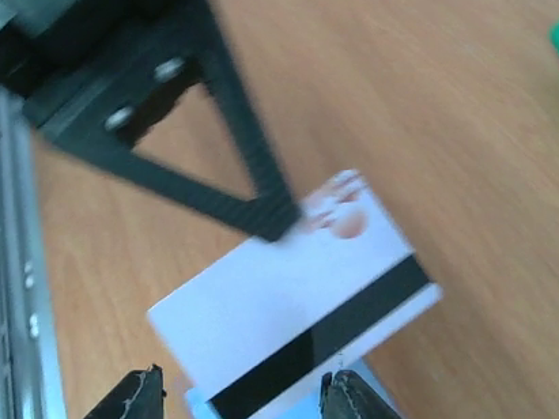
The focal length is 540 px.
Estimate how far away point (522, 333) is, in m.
0.304
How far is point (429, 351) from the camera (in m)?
0.303
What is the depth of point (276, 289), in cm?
17.7
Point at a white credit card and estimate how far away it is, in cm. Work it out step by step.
Location: (279, 314)
Edge pixels: (191, 378), (399, 230)
Size in pixels = √((399 - 191)² + (378 - 230)²) = 255 px
Actual size ≈ 8.5 cm
Depth = focal length × actual size / size in pixels = 540 × 8.5 / 255 = 18.0 cm
